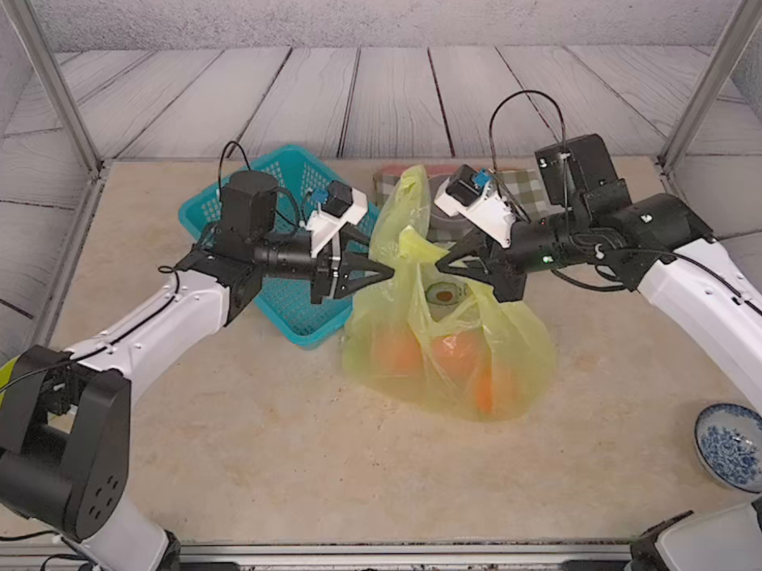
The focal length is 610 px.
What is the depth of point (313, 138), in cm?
123.2
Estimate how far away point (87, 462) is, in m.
0.446
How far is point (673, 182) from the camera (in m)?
1.263
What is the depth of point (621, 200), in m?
0.589
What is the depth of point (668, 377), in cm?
93.1
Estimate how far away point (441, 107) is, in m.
1.181
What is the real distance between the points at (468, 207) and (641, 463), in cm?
50.6
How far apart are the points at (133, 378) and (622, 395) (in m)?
0.737
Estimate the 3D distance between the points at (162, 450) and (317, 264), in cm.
39.9
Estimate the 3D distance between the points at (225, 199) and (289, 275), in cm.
12.6
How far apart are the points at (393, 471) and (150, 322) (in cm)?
46.7
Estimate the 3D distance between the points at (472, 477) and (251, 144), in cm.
73.8
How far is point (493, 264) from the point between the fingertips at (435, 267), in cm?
11.0
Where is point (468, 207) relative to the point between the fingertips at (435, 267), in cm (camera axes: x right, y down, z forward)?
2.2, -7.1, -8.9
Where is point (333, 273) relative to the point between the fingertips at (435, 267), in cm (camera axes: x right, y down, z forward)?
-12.1, 0.7, -0.7
